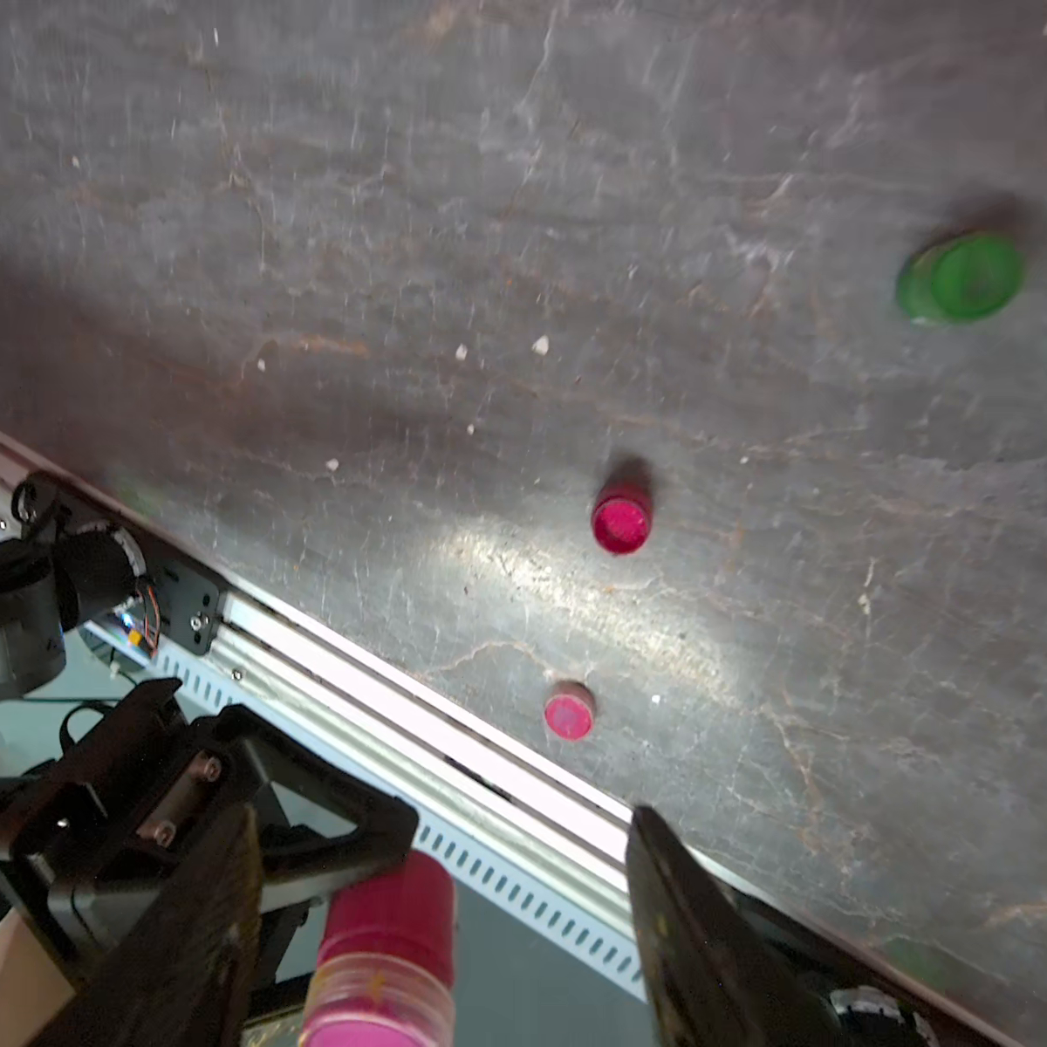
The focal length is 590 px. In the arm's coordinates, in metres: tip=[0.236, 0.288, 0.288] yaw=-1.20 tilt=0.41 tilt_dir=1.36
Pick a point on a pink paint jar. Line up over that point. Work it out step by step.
Pink paint jar: at (378, 1001)
Where the gripper would land: (602, 504)
Offset right in the image ≈ -0.020 m
Offset up in the image ≈ -0.051 m
Image right, in the arm's axes = (cos(yaw), sin(yaw)) = (cos(-1.20), sin(-1.20)) = (0.362, -0.932)
Image up, in the arm's axes = (-sin(yaw), cos(yaw)) = (0.932, 0.362)
Move = offset right × image right + offset up × image up = -0.020 × (0.362, -0.932) + (-0.051) × (0.932, 0.362) = (-0.055, 0.000) m
New position = tip + move = (0.236, 0.288) + (-0.055, 0.000) = (0.181, 0.288) m
Distance to move = √((-0.055)² + 0.000²) = 0.055 m
Lined up before moving (within 0.02 m)? 0.055 ≥ 0.02, so no
